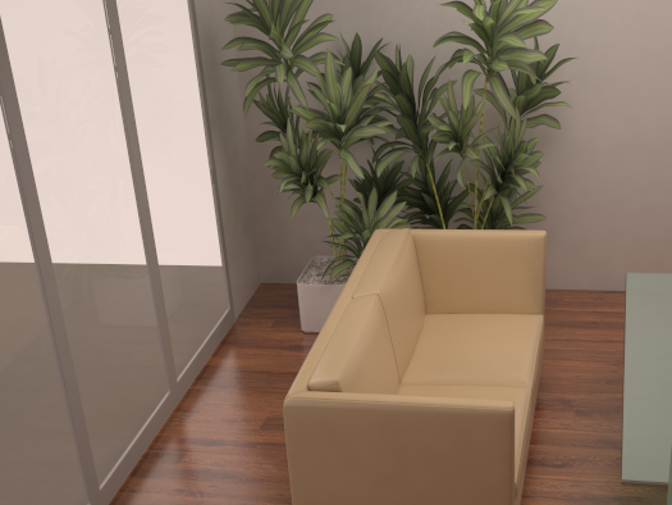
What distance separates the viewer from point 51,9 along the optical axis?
4.58 metres

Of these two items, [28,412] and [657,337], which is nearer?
[28,412]

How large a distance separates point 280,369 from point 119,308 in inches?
50.2

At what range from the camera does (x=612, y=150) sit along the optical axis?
6.50 meters

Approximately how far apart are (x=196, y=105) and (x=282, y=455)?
1.98 m

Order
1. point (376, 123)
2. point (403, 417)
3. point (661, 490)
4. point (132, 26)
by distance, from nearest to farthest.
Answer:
point (403, 417)
point (661, 490)
point (132, 26)
point (376, 123)

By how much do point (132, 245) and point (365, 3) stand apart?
6.90 feet

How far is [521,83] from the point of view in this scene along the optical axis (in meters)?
6.08

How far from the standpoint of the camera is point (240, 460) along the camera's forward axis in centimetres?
533

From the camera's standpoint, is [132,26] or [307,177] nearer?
[132,26]

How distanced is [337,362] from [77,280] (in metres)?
1.20

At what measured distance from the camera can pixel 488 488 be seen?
4175mm

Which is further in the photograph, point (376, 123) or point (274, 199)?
point (274, 199)

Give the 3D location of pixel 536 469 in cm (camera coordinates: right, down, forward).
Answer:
(91, 98, 508)

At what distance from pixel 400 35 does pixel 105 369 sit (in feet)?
8.78

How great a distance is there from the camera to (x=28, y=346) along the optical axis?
4.35 m

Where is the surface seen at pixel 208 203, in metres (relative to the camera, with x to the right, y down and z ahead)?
(-0.71, -0.27, 6.33)

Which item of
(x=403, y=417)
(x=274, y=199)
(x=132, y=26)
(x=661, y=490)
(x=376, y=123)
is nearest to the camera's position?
(x=403, y=417)

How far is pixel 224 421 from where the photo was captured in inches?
224

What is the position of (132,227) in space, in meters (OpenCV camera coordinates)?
(-0.95, -0.11, 5.32)

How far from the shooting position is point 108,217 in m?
5.07

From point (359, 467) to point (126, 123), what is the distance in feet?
6.58

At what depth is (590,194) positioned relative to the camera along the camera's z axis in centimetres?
662
